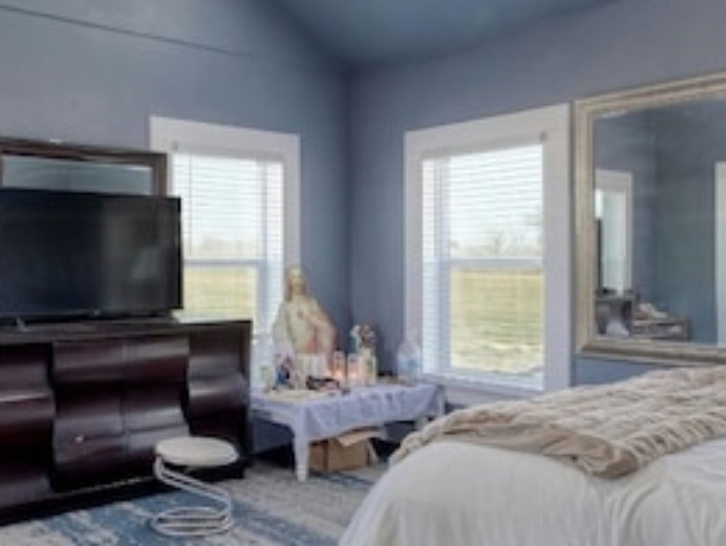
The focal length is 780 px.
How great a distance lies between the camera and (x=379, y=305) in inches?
216

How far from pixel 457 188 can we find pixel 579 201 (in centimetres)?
86

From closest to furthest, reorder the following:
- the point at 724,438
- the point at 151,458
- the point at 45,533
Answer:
the point at 724,438 → the point at 45,533 → the point at 151,458

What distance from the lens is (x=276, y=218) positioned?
17.2 ft

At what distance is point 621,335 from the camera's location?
172 inches

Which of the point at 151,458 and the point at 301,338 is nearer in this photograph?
the point at 151,458

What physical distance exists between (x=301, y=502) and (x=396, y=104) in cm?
272

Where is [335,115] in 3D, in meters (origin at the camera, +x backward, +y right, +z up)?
(-5.59, -0.23, 1.11)

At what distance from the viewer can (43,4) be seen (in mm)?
4039

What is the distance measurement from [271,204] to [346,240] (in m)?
0.69

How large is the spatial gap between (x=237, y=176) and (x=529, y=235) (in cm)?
182

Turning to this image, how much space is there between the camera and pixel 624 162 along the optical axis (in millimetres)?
4393

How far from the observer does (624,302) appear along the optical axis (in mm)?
4369

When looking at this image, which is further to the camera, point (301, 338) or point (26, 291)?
point (301, 338)

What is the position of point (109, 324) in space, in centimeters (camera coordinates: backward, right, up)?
(-395, -134, -27)

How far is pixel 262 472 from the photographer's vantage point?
458cm

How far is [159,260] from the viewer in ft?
13.9

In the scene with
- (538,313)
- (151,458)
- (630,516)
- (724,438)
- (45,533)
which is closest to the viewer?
(630,516)

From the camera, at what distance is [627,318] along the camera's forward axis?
4.35 metres

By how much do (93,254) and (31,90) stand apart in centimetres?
96

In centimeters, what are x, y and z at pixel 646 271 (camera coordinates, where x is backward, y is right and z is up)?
(-429, 139, 1)

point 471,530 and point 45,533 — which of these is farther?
point 45,533

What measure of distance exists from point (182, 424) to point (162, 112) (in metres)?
1.85
